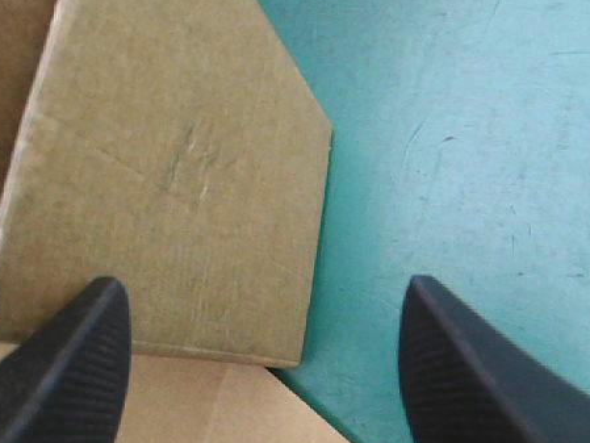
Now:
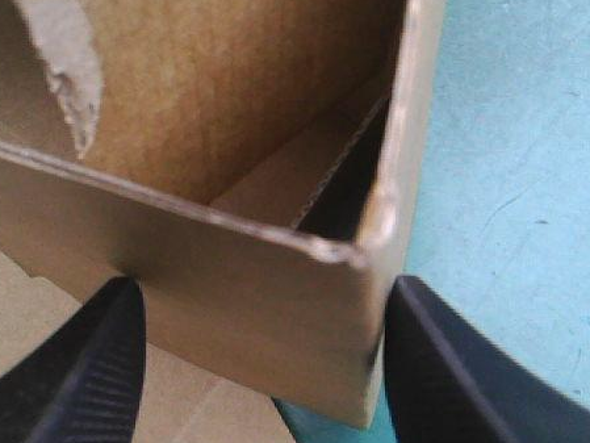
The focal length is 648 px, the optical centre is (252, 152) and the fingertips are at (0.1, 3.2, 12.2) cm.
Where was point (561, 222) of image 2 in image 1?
[465, 133]
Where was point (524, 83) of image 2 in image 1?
[397, 20]
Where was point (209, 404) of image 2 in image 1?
[223, 396]
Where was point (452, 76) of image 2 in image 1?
[336, 37]
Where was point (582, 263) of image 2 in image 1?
[493, 162]
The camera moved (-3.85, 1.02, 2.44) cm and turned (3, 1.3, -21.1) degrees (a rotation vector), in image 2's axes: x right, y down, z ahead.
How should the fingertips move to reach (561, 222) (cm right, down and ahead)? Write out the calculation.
Same point in image 1: (465, 133)
Lens distortion: small
With the camera's turn undone = (465, 133) rotated by (-3, -1.3, 21.1) degrees = (436, 241)
Disparity in x = 436 - 561 = -125 px
Pixels from centre = 436 - 252 = 184 px
Depth = (focal length * move right - pixels from centre * move ahead) / disparity = (648 * (-3.85) - 184 * 2.44) / (-125) = (-2494.8 - 448.96) / (-125) = -2943.76 / (-125) = 23.6 cm
Right of the camera = (x - centre x) * depth / focal length = (561 - 252) * 23.6 / 648 = 11.3 cm
Down from the camera = (y - centre y) * depth / focal length = (222 - 152) * 23.6 / 648 = 2.5 cm
From the fingertips = (right, down, depth) - fingertips = (11.3, 2.5, 23.6) - (0.1, 3.2, 12.2) = (11.2, -0.7, 11.4) cm
Between the fingers? no
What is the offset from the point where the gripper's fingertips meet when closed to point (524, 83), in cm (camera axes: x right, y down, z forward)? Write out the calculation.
Same point in image 1: (397, 20)
Lens distortion: small
With the camera's turn undone = (397, 20) rotated by (-3, -1.3, 21.1) degrees = (412, 112)
Disparity in x = 412 - 524 = -112 px
Pixels from centre = 412 - 252 = 160 px
Depth = (focal length * move right - pixels from centre * move ahead) / disparity = (648 * (-3.85) - 160 * 2.44) / (-112) = (-2494.8 - 390.4) / (-112) = -2885.2 / (-112) = 25.8 cm
Right of the camera = (x - centre x) * depth / focal length = (524 - 252) * 25.8 / 648 = 10.8 cm
Down from the camera = (y - centre y) * depth / focal length = (83 - 152) * 25.8 / 648 = -2.7 cm
From the fingertips = (right, down, depth) - fingertips = (10.8, -2.7, 25.8) - (0.1, 3.2, 12.2) = (10.7, -5.9, 13.6) cm
Between the fingers? no
